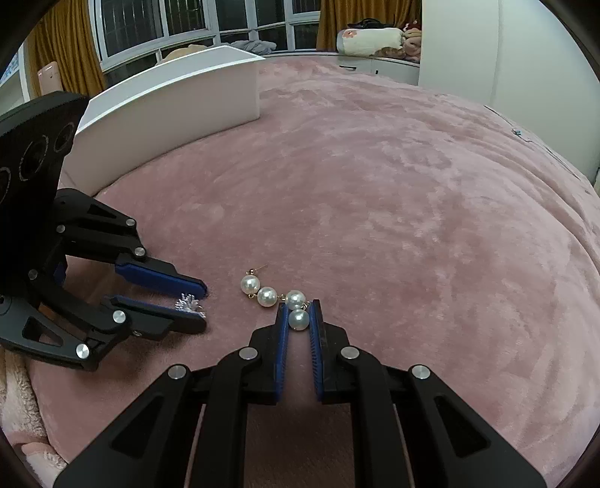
So which is further, the white box located at (176, 101) or the spot at pixel (341, 388)? Format: JSON
Answer:
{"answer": "white box located at (176, 101)"}
Tell me the distance between the camera and the spot at pixel (398, 169). (in cm) Format: JSON
Answer:
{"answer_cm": 19.6}
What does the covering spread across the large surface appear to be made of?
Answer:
It appears to be made of a soft, plush fabric.
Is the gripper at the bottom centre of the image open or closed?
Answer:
The gripper is nearly closed, with its jaws around a pearl-like bead.
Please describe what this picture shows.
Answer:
The picture shows two black grippers with blue inner pads working over a plush pink cover, one beside a small sparkling piece and the other at a short string of pearl-like beads, with a white box, curtains and a window in the background.
What is the depth value of the pearl earring located at (296, 306)? (in cm) Format: JSON
Answer:
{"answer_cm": 12.0}
Which of these is closer to the viewer: the spot at pixel (442, 282) or the spot at pixel (335, 140)? Format: JSON
Answer:
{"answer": "spot at pixel (442, 282)"}
